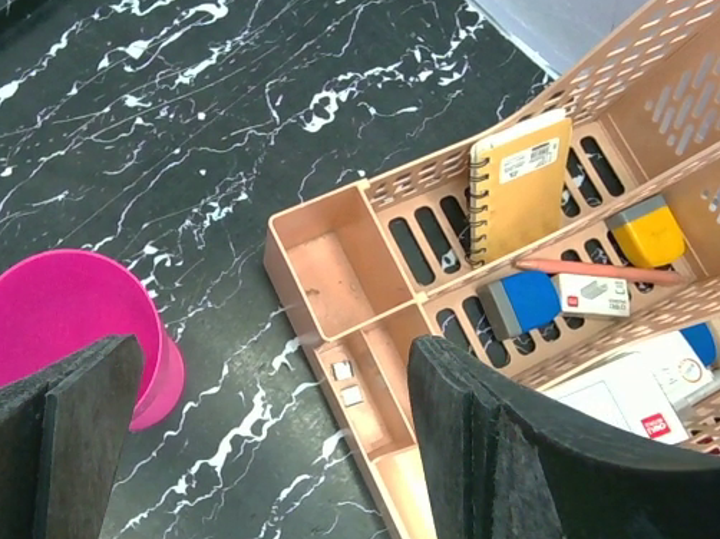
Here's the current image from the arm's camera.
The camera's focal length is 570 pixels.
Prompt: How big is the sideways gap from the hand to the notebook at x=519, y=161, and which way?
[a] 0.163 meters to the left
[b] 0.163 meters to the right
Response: [b] 0.163 meters to the right

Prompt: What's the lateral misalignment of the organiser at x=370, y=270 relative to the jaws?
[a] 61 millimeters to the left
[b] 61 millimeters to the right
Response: [b] 61 millimeters to the right

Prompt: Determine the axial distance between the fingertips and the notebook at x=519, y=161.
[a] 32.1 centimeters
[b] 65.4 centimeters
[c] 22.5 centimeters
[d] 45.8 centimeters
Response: [c] 22.5 centimeters

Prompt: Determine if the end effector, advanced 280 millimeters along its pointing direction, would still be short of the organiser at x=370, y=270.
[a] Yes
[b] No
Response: [b] No

